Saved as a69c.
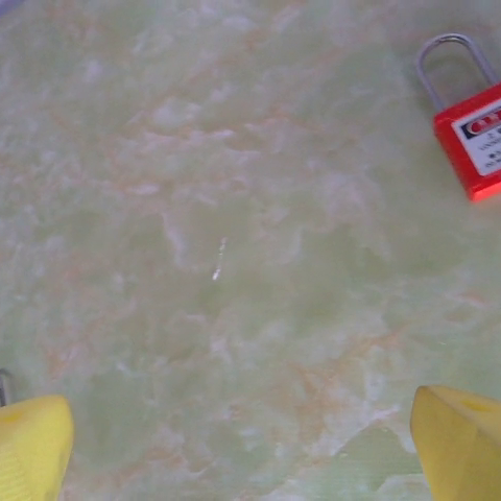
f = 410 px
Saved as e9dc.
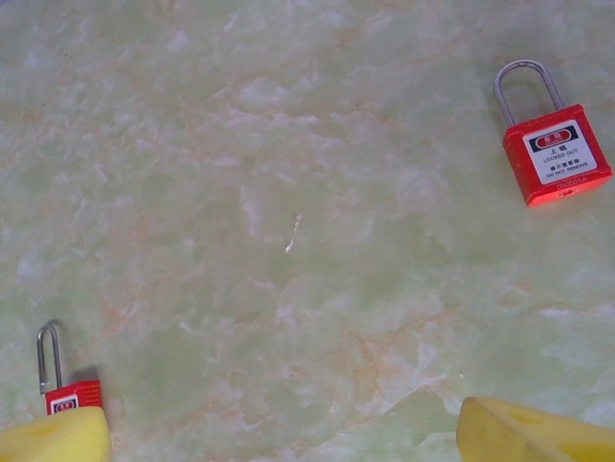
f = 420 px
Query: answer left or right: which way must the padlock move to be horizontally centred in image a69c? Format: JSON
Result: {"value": "left"}
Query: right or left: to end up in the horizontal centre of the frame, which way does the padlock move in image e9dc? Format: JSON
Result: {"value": "left"}
